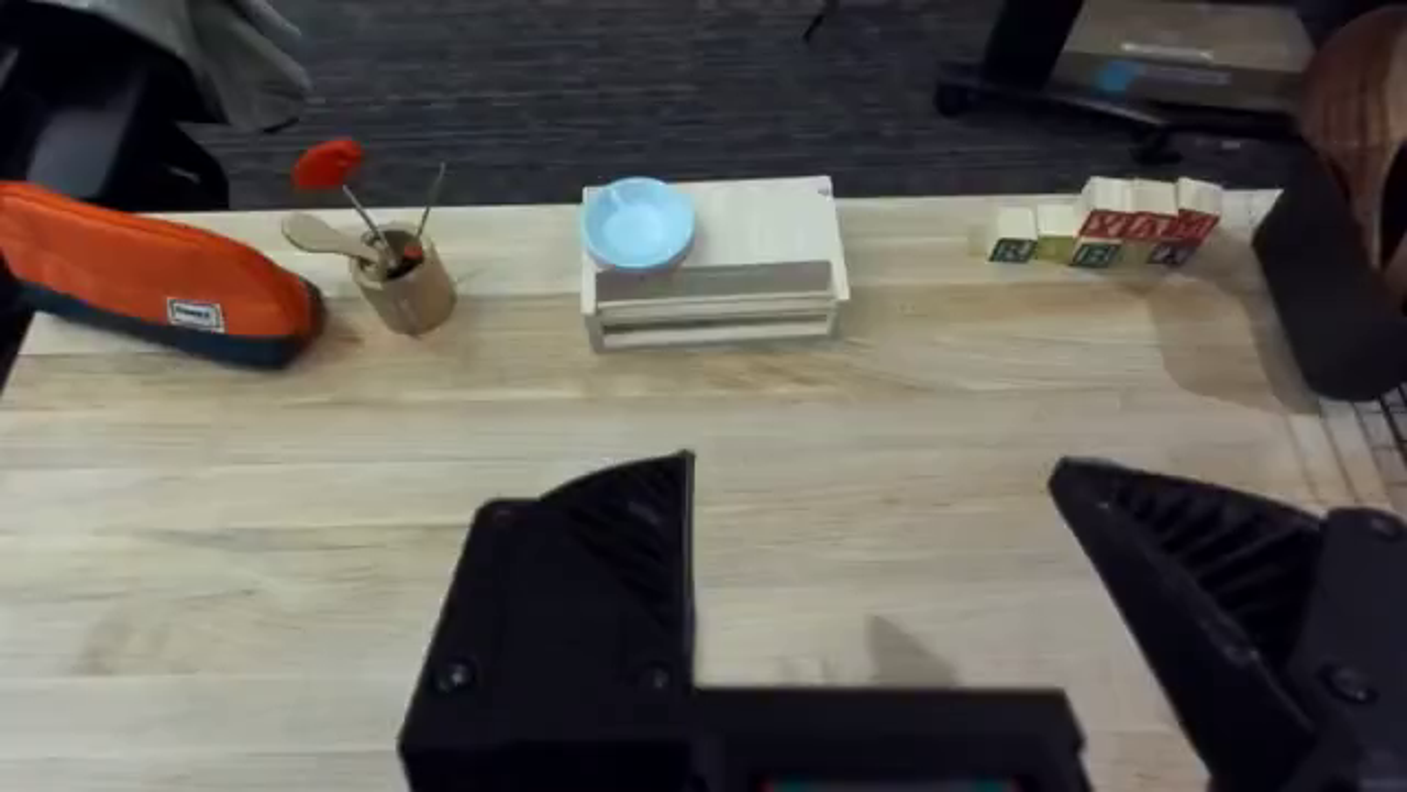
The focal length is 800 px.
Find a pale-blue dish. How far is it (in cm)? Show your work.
Pixel: (638, 223)
Edges: (584, 229), (693, 218)
Apparent size = sqrt((693 - 584)^2 + (229 - 218)^2) = 110 px
Physical size: about 7.7 cm
Distance = focal length * physical size / apparent size = 800 * 7.7 / 110 = 56.0 cm
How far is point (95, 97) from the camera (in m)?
0.96
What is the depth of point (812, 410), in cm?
57.2
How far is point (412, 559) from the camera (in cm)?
52.5
